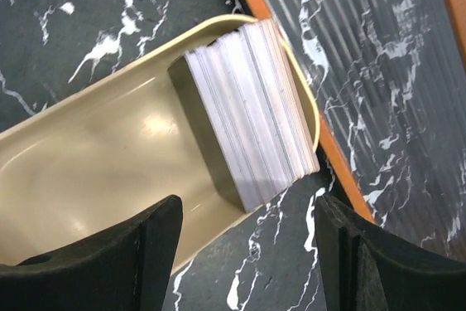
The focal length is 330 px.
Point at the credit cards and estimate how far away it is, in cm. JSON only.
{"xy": [252, 111], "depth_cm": 16.5}
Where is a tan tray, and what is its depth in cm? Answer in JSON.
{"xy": [98, 178], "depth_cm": 18.9}
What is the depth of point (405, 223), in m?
0.31
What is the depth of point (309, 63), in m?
0.24
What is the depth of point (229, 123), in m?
0.16
